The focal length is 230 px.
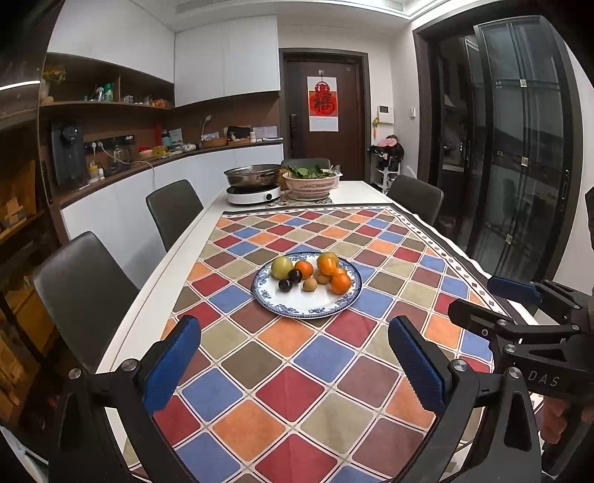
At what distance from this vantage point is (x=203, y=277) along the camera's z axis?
1.652 feet

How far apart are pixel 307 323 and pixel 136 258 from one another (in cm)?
115.4

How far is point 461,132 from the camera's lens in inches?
75.63

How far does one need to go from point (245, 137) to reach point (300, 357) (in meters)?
2.194

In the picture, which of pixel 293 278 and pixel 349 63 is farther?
pixel 349 63

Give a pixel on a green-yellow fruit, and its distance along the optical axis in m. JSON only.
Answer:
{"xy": [282, 266], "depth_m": 0.468}

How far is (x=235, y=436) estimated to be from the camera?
0.202 m

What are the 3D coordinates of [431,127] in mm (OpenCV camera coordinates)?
(1235, -1126, 1557)

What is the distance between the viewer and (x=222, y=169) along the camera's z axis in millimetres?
1982

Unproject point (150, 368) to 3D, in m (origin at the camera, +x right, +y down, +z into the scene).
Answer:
(-0.054, 0.043, 0.065)

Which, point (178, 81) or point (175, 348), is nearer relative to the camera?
point (175, 348)

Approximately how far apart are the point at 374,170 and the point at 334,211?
181.3 cm

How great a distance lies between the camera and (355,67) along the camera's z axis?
1915 mm

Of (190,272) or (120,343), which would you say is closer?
(120,343)

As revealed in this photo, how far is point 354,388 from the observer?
0.850 ft

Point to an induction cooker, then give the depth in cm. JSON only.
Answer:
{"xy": [254, 186], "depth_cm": 94.3}

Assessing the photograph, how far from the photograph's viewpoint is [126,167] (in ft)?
3.872

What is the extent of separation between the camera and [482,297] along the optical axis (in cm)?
37.6

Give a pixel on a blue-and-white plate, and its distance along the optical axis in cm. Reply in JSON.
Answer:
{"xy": [308, 308], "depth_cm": 39.4}

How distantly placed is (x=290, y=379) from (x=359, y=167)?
2639mm
